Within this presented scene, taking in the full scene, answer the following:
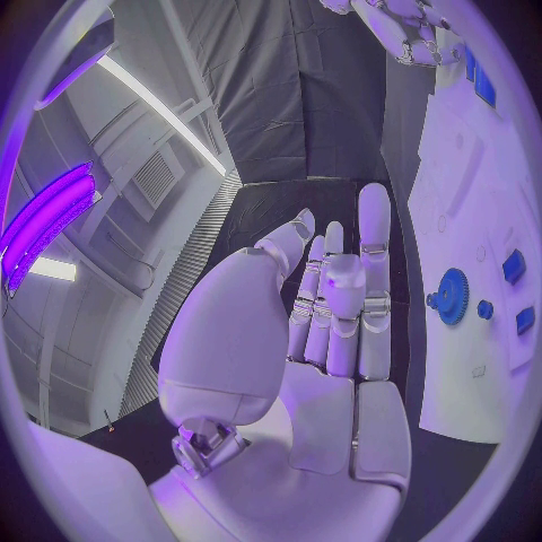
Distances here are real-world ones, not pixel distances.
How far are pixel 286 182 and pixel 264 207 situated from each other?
0.939 ft

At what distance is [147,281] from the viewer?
1.274 meters

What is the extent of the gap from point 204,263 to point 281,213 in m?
0.692

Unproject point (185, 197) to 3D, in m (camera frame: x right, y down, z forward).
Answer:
(-1.081, -0.745, 1.634)

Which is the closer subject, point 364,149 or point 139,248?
point 364,149

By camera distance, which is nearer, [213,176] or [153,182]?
[153,182]

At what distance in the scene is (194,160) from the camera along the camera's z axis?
1785 mm

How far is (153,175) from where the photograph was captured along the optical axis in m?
1.242

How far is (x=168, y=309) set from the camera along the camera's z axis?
1113mm

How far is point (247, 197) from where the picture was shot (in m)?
1.344

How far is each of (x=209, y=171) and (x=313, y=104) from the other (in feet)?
5.303

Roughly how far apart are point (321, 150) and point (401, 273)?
90.4 centimetres

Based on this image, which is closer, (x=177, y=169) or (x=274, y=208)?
(x=274, y=208)

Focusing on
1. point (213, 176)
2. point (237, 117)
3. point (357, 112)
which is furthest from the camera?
point (213, 176)

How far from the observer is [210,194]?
1749 millimetres

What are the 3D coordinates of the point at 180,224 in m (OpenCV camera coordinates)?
(-1.057, -0.438, 1.525)

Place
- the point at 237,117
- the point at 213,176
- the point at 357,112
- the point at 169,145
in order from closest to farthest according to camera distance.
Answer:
the point at 357,112 → the point at 237,117 → the point at 169,145 → the point at 213,176

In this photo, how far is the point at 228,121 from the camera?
41.16 inches

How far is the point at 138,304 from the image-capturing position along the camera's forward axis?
1187mm

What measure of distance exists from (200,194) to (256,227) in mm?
1114

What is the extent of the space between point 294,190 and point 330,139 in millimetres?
435

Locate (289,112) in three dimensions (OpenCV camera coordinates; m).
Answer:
(0.117, -0.931, 0.887)

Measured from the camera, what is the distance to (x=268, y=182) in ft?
4.428
